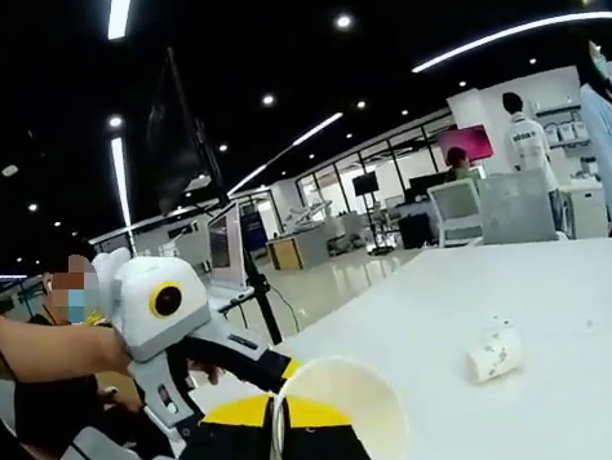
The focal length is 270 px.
Looking through the camera, the surface at (393, 224) is about 5.05 m away.
The image puts the surface at (145, 282) at a depth of 0.16 m.
Of the surface at (434, 359) and the surface at (265, 367), the one farther from the camera is the surface at (434, 359).
From where the picture was taken, the surface at (132, 234) is about 4.65 m away.
The camera is separated from the surface at (199, 219) by 4.99 m.
From the lens, the surface at (366, 101) is about 4.04 m away.
